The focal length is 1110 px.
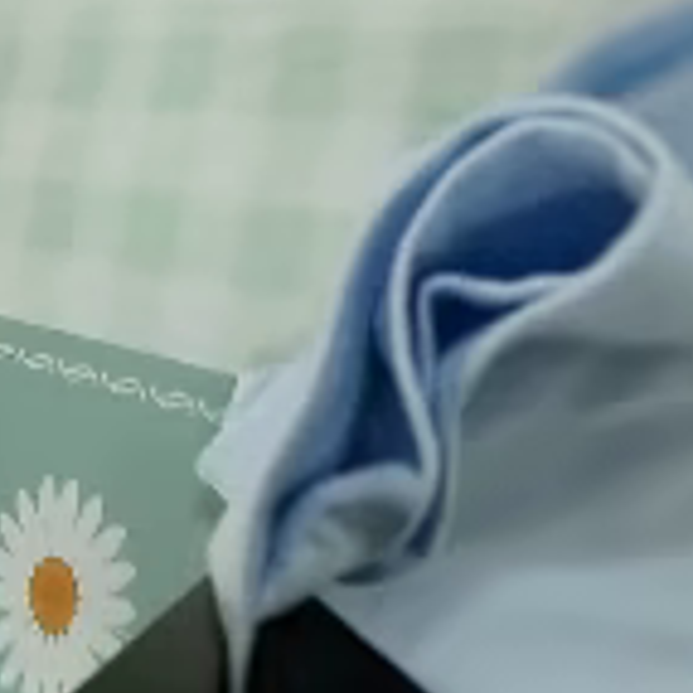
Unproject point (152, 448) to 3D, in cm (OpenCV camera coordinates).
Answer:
(-9.3, 4.9, 52.6)

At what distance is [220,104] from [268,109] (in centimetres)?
3.1

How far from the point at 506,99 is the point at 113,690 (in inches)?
13.55

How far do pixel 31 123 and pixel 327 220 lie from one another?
226 mm

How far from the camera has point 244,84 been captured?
523mm

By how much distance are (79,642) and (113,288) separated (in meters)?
0.179

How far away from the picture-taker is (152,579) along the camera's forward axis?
0.517m

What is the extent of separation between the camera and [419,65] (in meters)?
0.466

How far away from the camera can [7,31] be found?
2.097ft

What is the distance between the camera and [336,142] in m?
0.486

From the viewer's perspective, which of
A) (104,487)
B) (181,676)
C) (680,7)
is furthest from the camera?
(104,487)

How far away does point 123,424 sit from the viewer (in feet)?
1.768

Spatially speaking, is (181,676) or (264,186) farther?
(264,186)

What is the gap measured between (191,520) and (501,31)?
0.249 meters

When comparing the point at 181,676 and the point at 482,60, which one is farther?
the point at 482,60

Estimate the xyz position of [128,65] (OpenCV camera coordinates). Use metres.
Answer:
(-0.113, -0.146, 0.574)

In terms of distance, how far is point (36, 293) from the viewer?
59.4cm

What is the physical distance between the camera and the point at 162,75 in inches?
21.99

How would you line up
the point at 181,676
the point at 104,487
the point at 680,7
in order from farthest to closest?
the point at 104,487 → the point at 680,7 → the point at 181,676

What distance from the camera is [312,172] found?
49.1 cm

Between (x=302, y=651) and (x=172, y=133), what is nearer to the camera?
(x=302, y=651)

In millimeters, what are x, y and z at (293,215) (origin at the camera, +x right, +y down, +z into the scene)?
(-24, -58, 493)

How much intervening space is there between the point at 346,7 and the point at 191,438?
0.205 metres
